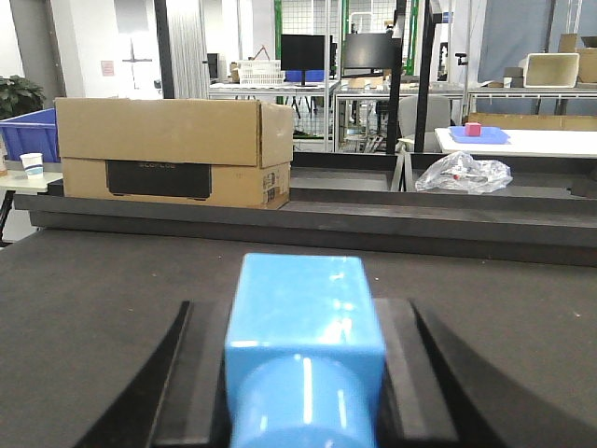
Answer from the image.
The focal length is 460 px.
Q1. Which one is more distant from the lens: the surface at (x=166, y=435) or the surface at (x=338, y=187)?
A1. the surface at (x=338, y=187)

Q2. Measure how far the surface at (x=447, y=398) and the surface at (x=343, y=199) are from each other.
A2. approximately 1.077 meters

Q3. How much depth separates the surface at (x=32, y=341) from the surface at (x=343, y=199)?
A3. approximately 0.495 meters

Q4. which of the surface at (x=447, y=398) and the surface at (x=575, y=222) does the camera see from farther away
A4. the surface at (x=575, y=222)

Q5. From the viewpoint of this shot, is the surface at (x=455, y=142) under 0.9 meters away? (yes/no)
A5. no

